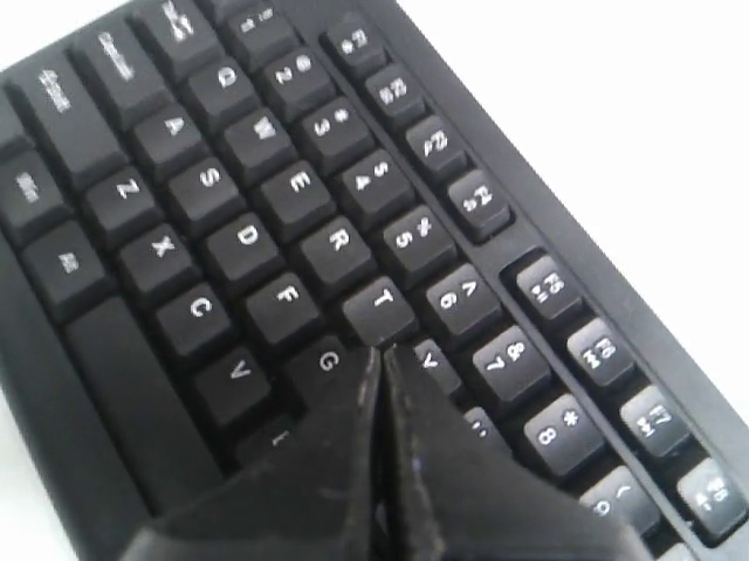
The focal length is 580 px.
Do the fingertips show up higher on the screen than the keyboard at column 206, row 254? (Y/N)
N
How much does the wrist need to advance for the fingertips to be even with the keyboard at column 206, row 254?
36 millimetres
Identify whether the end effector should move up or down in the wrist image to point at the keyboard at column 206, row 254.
up
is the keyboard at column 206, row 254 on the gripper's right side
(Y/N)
N
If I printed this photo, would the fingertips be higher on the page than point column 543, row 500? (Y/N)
Y
